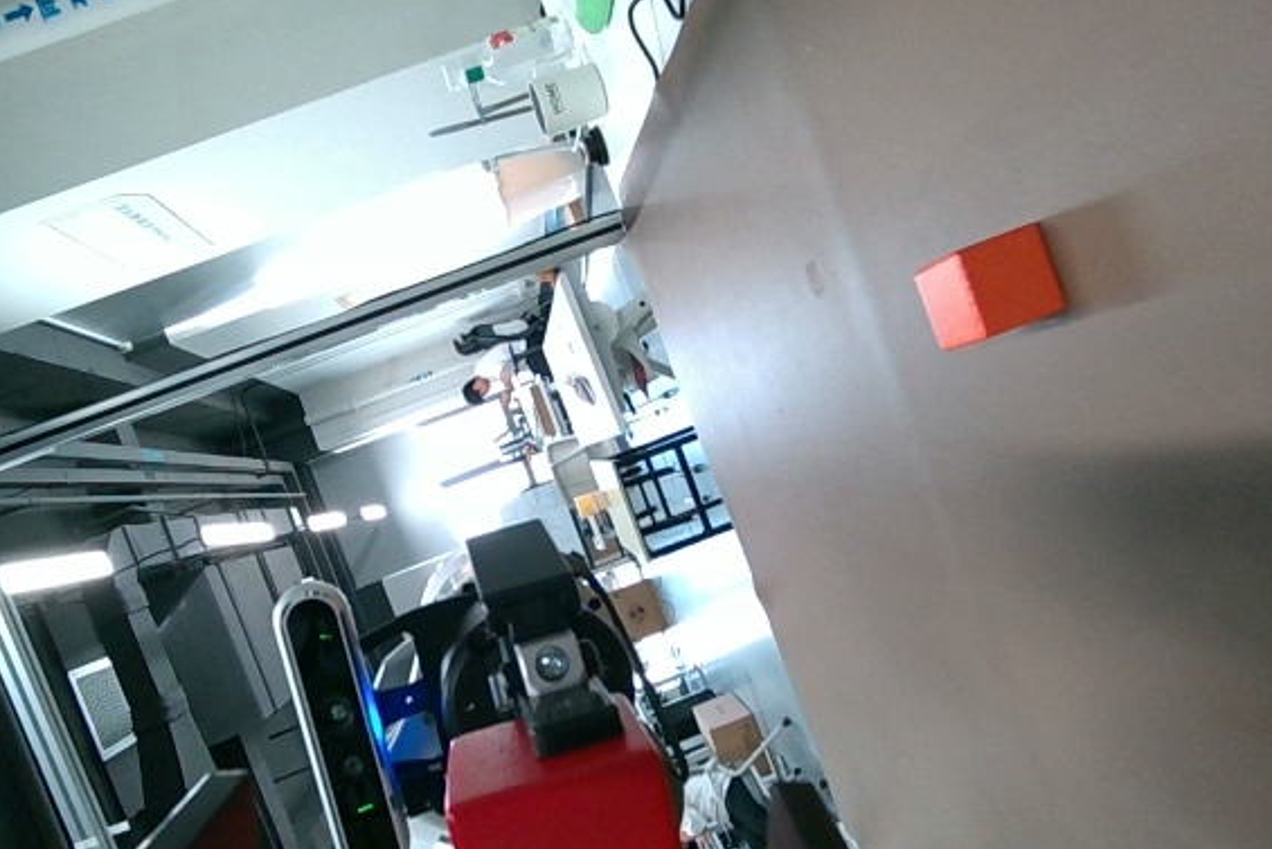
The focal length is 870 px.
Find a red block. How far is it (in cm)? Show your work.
Location: (993, 287)
Edges: (975, 245), (1005, 330)
Apparent size = sqrt((1005 - 975)^2 + (330 - 245)^2) = 90 px
Physical size: about 4.7 cm
Depth = focal length * physical size / apparent size = 870 * 4.7 / 90 = 45.4 cm
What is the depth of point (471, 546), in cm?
38.5
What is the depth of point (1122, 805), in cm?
59.3
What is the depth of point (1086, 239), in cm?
43.2
